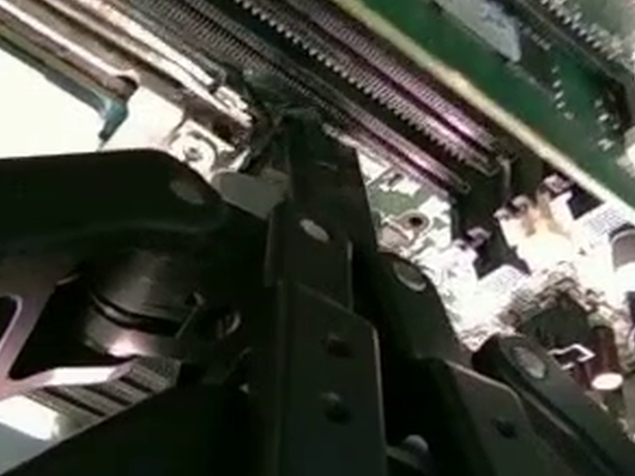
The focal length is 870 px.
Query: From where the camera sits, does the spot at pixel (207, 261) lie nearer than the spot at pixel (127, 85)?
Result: Yes
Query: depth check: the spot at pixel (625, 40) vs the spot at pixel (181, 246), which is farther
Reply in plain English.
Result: The spot at pixel (625, 40) is deeper.
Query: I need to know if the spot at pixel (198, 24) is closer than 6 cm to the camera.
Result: No
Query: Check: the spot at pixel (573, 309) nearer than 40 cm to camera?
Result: Yes
